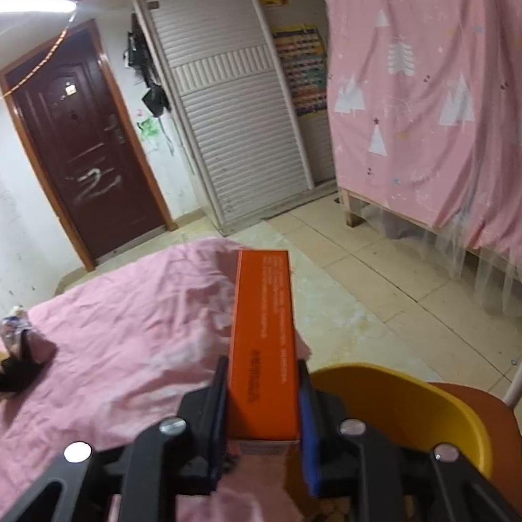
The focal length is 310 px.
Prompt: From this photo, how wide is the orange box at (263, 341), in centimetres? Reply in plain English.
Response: The physical width of the orange box at (263, 341) comes out to 2.4 cm.

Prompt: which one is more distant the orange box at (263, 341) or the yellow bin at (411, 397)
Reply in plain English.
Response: Comparing how far the orange box at (263, 341) and the yellow bin at (411, 397) are from the camera, the farther is the yellow bin.

